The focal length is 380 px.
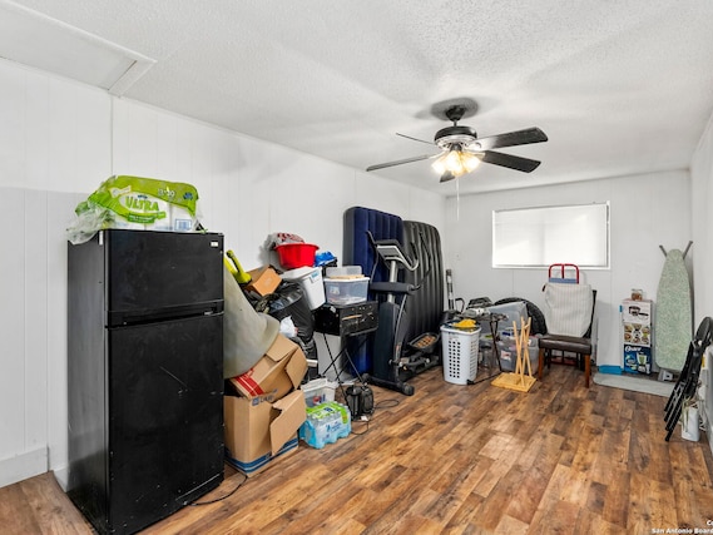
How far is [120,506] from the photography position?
1.77 m

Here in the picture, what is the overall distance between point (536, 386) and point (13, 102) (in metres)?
4.67

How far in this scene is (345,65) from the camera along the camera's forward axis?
2.03 metres

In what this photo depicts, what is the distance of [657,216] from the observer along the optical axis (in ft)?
14.4

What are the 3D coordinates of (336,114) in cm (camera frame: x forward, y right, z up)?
(270, -14, 110)

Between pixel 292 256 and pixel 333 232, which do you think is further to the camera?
pixel 333 232

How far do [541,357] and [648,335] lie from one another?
4.39 ft

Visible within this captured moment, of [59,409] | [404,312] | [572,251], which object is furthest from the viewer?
[572,251]

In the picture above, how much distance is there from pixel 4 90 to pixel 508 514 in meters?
3.46

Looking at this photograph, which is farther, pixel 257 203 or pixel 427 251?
pixel 427 251

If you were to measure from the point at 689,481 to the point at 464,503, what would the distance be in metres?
1.39

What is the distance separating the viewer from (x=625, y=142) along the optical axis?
3303mm

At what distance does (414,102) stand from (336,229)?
1803 millimetres

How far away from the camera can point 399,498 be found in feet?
6.82

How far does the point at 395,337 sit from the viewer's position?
147 inches

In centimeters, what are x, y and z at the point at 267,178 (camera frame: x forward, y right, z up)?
(332, -78, 78)

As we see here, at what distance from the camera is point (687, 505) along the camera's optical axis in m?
2.00

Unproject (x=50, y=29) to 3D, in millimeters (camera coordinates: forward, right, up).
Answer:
(1744, -1409, 1097)

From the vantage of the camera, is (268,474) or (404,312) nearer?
(268,474)

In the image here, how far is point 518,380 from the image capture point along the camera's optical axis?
3.96 m

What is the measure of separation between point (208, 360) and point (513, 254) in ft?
15.0

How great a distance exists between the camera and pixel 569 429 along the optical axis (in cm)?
292

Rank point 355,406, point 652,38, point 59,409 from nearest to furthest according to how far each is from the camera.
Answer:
point 652,38 < point 59,409 < point 355,406
